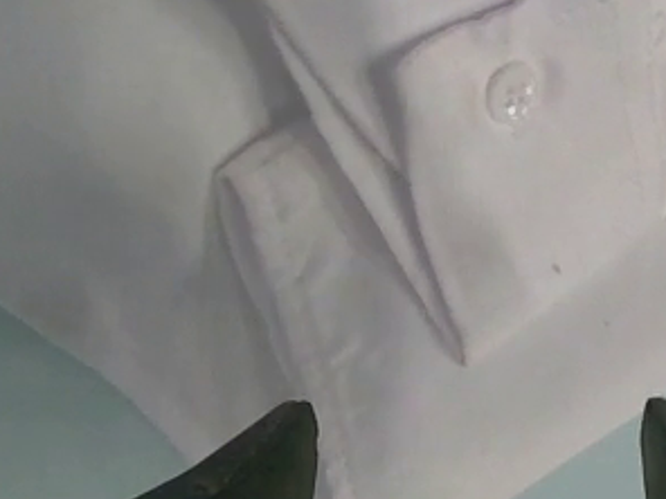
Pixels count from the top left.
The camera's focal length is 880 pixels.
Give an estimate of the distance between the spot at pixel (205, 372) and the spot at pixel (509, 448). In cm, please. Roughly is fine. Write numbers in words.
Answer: Seven centimetres.
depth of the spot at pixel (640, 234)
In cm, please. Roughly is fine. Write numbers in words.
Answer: Nineteen centimetres.
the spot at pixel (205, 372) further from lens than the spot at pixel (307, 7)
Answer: Yes.
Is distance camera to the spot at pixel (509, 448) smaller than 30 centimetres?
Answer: Yes.
